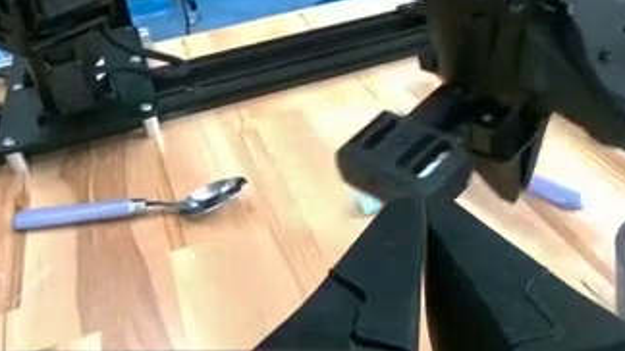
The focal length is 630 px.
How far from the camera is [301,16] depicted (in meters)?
0.696

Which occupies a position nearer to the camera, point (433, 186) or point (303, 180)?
point (433, 186)

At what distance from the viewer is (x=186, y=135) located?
0.528 m

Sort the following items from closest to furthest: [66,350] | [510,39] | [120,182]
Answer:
1. [510,39]
2. [66,350]
3. [120,182]

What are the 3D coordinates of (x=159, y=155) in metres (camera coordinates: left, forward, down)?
(0.121, 0.510, -0.017)

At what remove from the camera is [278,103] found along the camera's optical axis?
1.823 feet

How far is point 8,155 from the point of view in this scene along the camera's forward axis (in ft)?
1.651

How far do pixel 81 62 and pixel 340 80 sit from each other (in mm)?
221

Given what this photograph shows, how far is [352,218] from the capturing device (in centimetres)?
41.5

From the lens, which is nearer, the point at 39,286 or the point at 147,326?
the point at 147,326

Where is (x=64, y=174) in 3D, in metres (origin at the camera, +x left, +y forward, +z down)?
(0.191, 0.503, -0.002)

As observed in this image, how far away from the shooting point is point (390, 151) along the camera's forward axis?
277mm

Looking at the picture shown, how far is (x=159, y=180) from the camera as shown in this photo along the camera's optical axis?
0.480 meters

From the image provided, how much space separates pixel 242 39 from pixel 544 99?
0.456 metres

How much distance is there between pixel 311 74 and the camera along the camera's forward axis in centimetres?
58.1

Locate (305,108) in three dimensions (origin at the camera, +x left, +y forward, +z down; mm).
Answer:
(5, 540, -58)

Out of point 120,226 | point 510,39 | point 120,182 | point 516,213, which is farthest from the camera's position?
point 120,182

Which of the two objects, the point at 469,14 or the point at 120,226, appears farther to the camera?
the point at 120,226

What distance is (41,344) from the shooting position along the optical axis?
14.34 inches

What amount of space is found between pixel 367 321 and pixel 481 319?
1.3cm

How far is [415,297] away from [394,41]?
55.8 centimetres

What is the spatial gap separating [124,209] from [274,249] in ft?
0.384

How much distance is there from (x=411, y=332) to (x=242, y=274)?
33.1 centimetres
